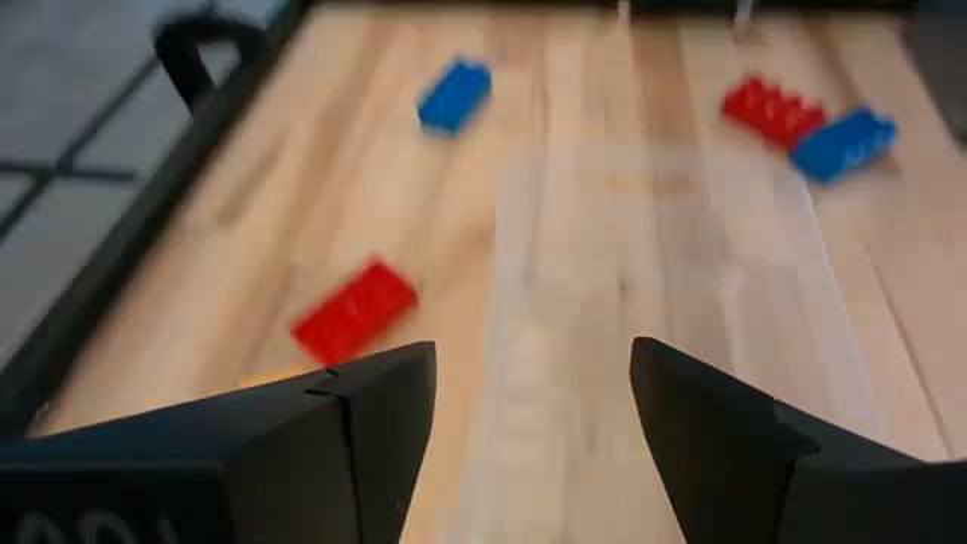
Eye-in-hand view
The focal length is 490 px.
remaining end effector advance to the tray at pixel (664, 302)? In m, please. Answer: The tray at pixel (664, 302): 0.161 meters.
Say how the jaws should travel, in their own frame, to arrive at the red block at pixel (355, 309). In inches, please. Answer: The hand-frame displacement from the fingertips to the red block at pixel (355, 309) is 3.2 inches to the left, 2.0 inches down and 5.7 inches forward.
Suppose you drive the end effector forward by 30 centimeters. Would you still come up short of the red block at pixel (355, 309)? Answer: No.
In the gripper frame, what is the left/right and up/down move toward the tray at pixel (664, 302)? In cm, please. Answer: Aligning the claw with the tray at pixel (664, 302) in the tool frame takes 8.9 centimeters to the right and 5.4 centimeters down.
